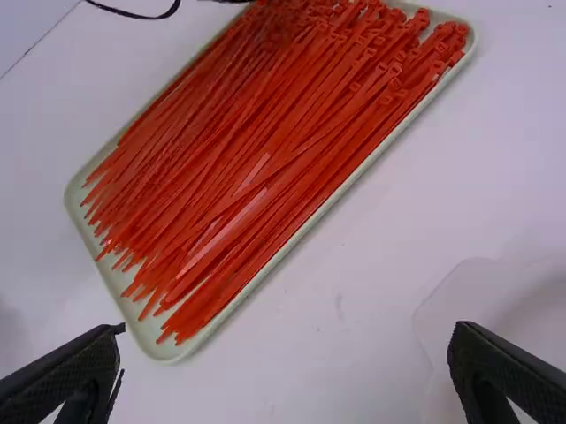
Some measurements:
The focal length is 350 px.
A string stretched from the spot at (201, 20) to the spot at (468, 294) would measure 0.45 m.
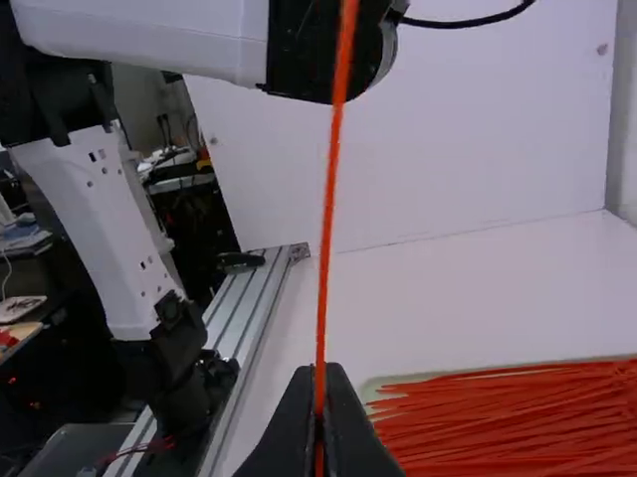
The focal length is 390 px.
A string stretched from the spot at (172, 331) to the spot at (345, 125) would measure 0.53 m.
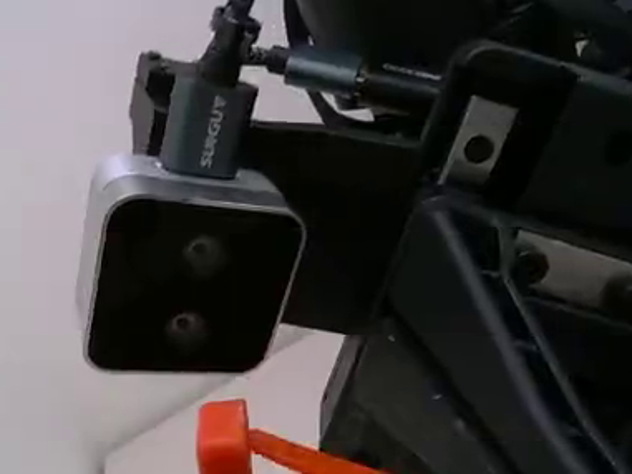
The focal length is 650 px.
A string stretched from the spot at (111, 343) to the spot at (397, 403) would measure 0.06 m.
